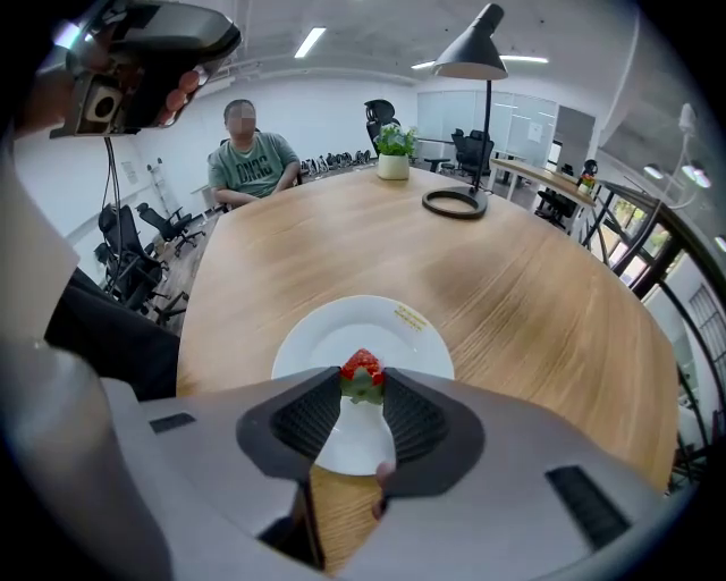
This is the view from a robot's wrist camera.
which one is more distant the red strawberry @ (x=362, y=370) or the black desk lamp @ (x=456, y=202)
The black desk lamp.
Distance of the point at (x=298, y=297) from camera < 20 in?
Yes.
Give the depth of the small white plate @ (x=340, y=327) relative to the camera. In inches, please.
6.4 in.
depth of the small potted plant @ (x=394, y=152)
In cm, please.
45.3 cm.
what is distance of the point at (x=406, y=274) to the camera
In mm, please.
215 mm.
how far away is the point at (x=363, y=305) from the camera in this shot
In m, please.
0.172 m.
